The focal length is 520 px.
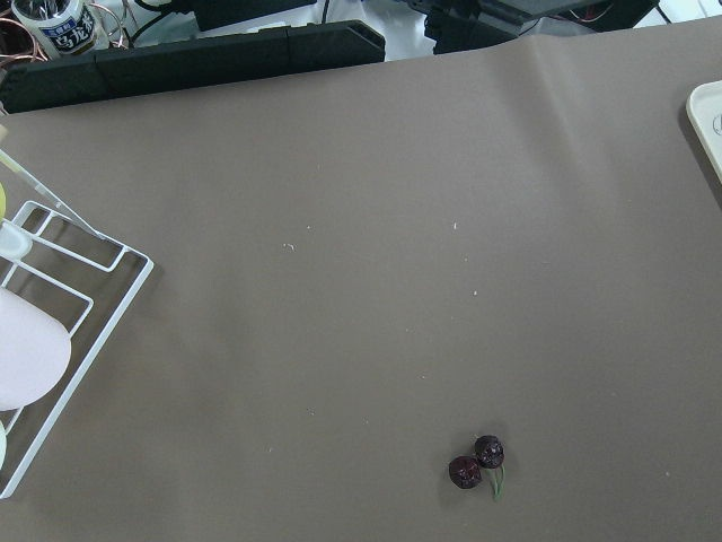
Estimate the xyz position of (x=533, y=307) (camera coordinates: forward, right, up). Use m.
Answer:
(0.507, 0.165, -0.032)

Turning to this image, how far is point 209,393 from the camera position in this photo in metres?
0.457

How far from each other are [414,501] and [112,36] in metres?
0.588

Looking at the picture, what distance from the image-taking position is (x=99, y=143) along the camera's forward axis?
51.6cm

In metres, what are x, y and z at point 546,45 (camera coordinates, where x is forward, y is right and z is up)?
(0.599, 0.211, 0.261)

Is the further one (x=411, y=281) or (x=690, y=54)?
(x=690, y=54)

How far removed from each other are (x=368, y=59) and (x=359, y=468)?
1.375ft

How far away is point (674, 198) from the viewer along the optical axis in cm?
55.5

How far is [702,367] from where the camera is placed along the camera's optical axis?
0.504 metres

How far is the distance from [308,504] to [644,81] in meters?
0.574

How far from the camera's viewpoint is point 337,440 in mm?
456

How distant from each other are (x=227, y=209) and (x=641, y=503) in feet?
1.521

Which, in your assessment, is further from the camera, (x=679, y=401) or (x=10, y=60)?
(x=10, y=60)

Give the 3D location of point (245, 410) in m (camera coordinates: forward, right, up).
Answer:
(0.456, -0.101, -0.118)

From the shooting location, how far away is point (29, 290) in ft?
1.541

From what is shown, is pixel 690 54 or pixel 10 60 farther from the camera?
pixel 690 54

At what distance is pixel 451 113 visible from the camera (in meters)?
0.562

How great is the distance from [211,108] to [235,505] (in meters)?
0.379

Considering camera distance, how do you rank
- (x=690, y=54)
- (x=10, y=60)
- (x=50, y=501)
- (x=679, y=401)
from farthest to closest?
(x=690, y=54)
(x=10, y=60)
(x=679, y=401)
(x=50, y=501)

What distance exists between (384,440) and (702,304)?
0.347m

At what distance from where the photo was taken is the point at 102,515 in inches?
16.66

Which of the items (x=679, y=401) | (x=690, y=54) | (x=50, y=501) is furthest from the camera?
(x=690, y=54)

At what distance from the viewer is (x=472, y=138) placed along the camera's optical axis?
0.555 meters
